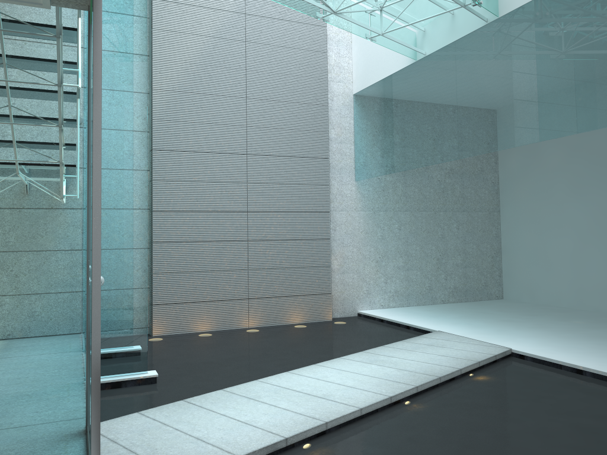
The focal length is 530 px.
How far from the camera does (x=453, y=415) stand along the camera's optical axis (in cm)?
279

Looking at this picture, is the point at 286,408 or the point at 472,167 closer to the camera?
the point at 286,408

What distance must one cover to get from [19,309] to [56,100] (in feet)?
7.15

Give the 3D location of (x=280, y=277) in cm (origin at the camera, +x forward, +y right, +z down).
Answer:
(577, -25, 75)

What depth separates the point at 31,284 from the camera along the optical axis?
4946 millimetres

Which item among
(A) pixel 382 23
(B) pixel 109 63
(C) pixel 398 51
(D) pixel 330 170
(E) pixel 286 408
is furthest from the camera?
(D) pixel 330 170

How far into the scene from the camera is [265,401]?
9.46 ft

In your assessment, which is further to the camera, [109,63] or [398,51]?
[398,51]

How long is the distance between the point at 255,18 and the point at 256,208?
211cm

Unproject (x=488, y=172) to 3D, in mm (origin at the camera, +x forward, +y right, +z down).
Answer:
(7274, 2565, -515)

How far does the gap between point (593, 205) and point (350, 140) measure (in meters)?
2.89

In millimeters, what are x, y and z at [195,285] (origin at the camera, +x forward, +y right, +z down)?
(5398, -1105, 787)

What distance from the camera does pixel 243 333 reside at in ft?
17.4

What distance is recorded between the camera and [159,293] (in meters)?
5.24

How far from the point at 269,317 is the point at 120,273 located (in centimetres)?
246

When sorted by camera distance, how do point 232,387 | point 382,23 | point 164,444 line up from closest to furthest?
point 164,444 → point 232,387 → point 382,23

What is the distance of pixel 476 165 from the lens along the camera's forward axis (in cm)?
720

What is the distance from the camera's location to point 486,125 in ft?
14.3

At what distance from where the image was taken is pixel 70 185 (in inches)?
202

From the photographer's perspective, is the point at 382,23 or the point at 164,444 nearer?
the point at 164,444

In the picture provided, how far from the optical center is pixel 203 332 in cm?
540

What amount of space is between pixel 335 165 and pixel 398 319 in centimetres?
195

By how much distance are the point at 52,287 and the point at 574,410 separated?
4444 millimetres
